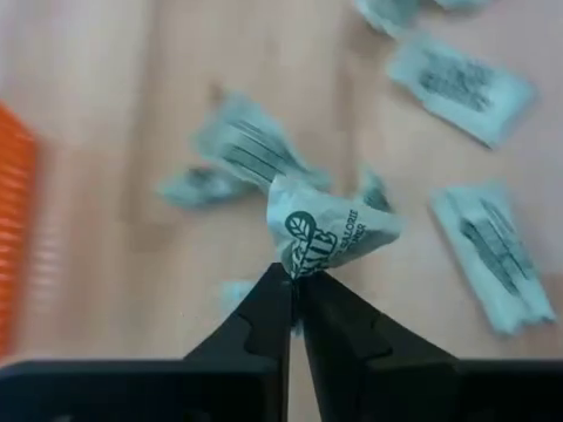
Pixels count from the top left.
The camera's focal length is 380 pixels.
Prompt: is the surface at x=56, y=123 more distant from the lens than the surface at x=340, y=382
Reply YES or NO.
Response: YES

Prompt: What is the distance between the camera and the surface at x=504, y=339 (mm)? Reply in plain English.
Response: The surface at x=504, y=339 is at a depth of 153mm.

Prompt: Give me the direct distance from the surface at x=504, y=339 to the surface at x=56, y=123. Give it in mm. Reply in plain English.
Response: The 3D distance between the surface at x=504, y=339 and the surface at x=56, y=123 comes to 247mm.

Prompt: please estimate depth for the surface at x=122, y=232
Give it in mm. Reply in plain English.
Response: The camera is separated from the surface at x=122, y=232 by 190mm.

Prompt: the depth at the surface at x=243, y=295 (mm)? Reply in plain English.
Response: The estimated depth of the surface at x=243, y=295 from the camera is 173mm.

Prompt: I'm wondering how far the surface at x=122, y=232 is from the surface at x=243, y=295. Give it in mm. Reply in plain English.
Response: Measured point to point, the surface at x=243, y=295 and the surface at x=122, y=232 are 72mm apart.

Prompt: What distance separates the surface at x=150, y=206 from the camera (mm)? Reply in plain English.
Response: Looking through the camera, the surface at x=150, y=206 is about 190mm away.

